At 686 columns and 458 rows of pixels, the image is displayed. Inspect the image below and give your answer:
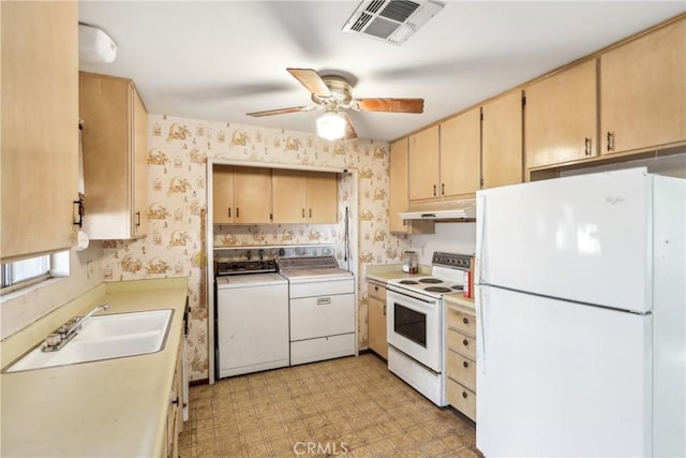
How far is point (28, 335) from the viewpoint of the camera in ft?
4.83

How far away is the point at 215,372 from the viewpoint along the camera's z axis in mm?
3113

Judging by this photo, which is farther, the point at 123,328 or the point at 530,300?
the point at 123,328

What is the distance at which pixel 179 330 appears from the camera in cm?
177

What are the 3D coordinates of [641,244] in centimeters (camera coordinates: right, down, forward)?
(119, 6, 129)

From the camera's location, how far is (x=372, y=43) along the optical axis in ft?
5.71

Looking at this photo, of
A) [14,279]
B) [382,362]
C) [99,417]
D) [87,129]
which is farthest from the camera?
[382,362]

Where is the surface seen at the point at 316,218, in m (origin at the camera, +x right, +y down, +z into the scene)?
(-0.31, -0.13, 3.85)

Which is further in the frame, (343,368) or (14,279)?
(343,368)

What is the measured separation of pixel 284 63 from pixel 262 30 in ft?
1.09

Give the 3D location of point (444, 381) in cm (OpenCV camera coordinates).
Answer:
(80, 121, 255)

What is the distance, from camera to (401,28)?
61.5 inches

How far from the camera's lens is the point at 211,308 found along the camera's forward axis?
10.0ft

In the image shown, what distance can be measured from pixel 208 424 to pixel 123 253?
1551 mm

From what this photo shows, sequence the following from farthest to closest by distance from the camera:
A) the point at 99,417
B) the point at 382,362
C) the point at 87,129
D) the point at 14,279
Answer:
the point at 382,362 > the point at 87,129 > the point at 14,279 > the point at 99,417

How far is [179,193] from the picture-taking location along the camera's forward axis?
2.94 meters

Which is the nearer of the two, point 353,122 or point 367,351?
point 353,122

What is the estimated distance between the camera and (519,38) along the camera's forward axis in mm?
1695

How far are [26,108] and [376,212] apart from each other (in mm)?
3285

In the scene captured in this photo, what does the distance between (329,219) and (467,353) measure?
7.08 ft

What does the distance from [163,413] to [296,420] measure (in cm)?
173

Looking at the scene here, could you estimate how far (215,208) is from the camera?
3.40m

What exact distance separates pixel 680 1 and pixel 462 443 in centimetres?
265
